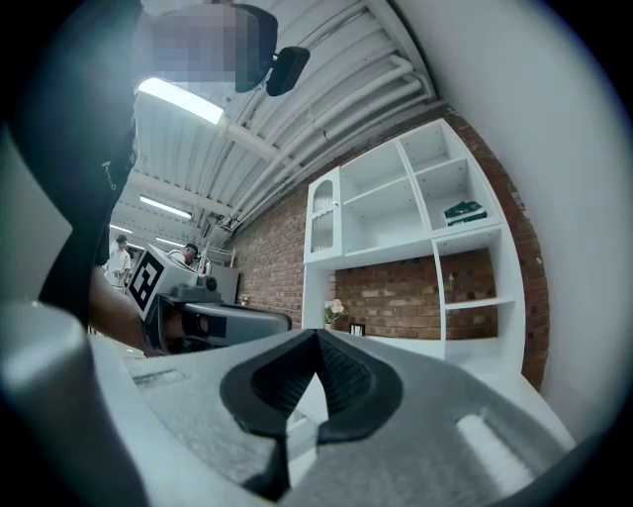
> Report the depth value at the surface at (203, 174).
about 2.34 meters
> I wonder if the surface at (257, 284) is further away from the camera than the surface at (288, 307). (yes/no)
yes
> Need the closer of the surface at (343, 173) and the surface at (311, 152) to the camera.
the surface at (343, 173)
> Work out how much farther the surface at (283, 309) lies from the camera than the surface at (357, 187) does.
about 0.44 meters
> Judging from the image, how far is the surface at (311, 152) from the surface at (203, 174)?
about 2.34 meters
